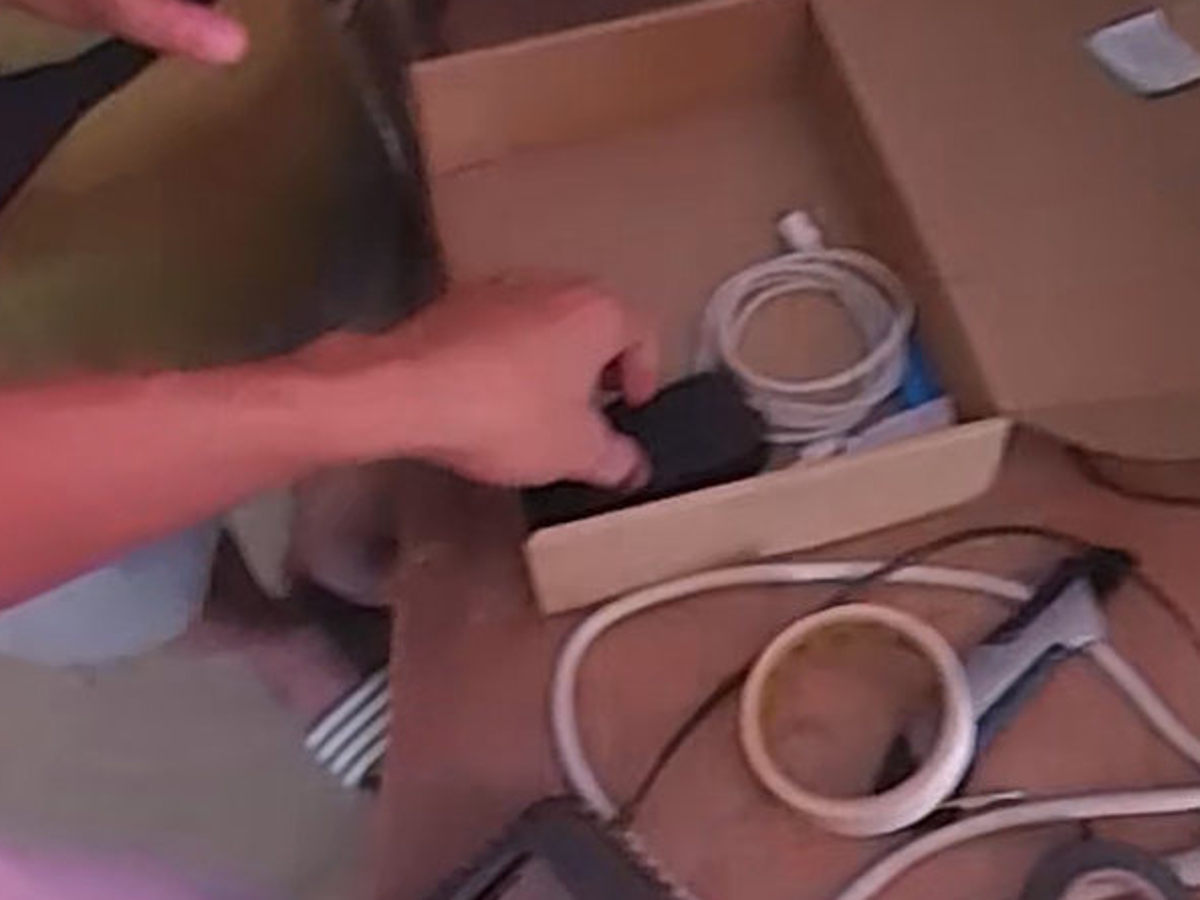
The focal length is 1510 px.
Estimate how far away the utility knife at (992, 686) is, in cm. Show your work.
Opposite edges: (1112, 547), (895, 788)
True size across the view ≈ 13.2 cm
Size in pixels = √((1112 - 895)² + (788 - 547)²) = 324 px
Depth = focal length · true size / size in pixels = 1510 · 13.2 / 324 = 61.5 cm
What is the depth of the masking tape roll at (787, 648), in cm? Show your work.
Opposite edges: (861, 601), (861, 842)
True size across the view ≈ 9.7 cm
Size in pixels = 842 - 601 = 241 px
Depth = focal length · true size / size in pixels = 1510 · 9.7 / 241 = 60.8 cm
